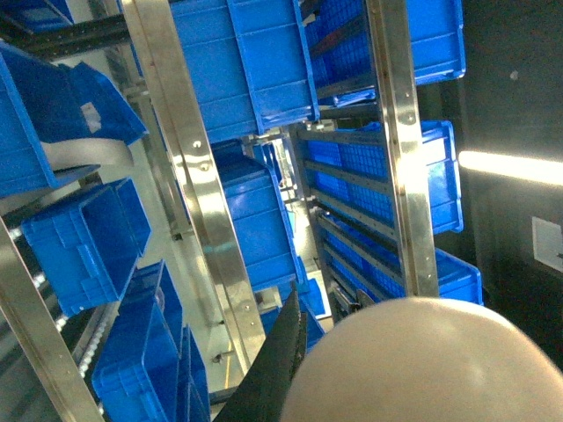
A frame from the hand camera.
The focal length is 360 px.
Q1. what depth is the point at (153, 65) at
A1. Roughly 82.7 cm from the viewpoint.

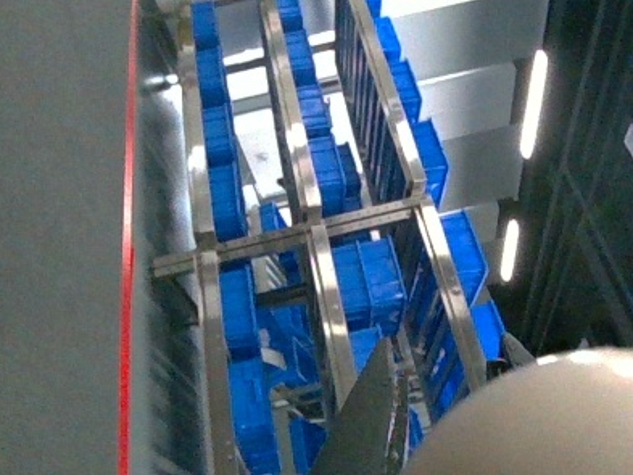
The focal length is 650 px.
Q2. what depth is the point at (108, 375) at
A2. Roughly 61.0 cm from the viewpoint.

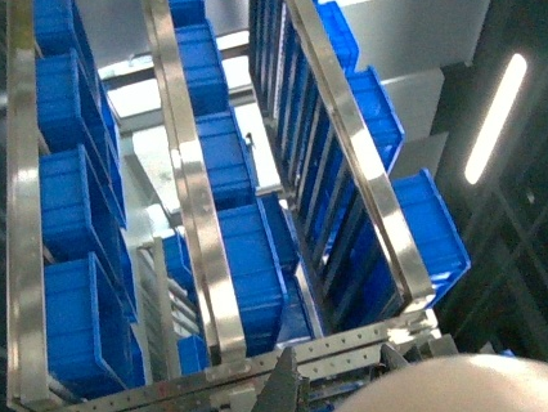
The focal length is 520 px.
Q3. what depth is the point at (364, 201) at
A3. Roughly 165.2 cm from the viewpoint.

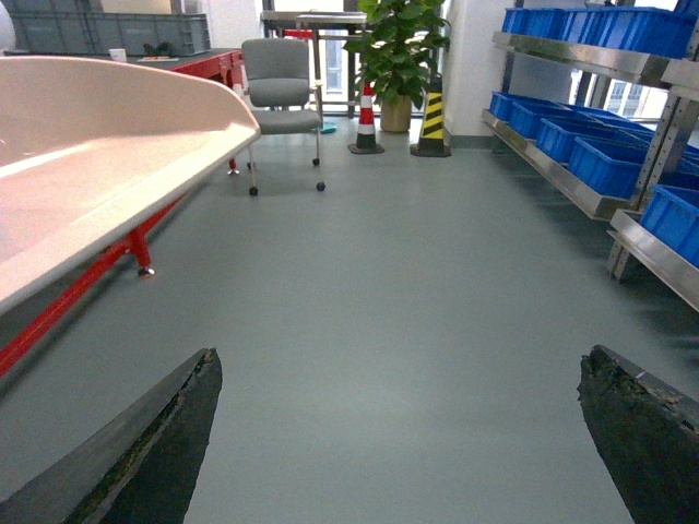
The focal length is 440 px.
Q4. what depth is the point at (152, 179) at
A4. Roughly 24.1 cm from the viewpoint.

